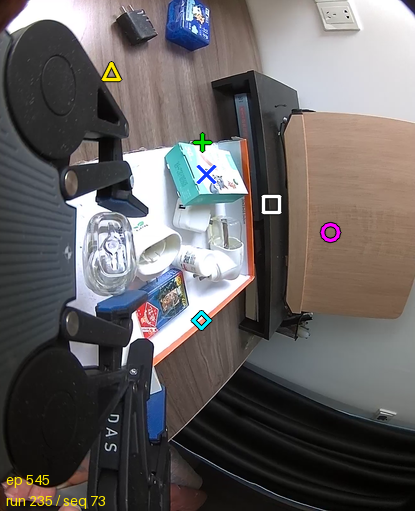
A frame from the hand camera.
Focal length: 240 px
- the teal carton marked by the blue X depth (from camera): 260 millimetres
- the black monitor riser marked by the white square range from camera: 342 millimetres
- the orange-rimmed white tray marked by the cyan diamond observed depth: 313 millimetres
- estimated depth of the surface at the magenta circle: 368 millimetres
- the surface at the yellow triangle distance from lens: 187 millimetres
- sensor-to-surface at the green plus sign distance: 310 millimetres
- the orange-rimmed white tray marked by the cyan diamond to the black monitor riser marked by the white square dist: 197 millimetres
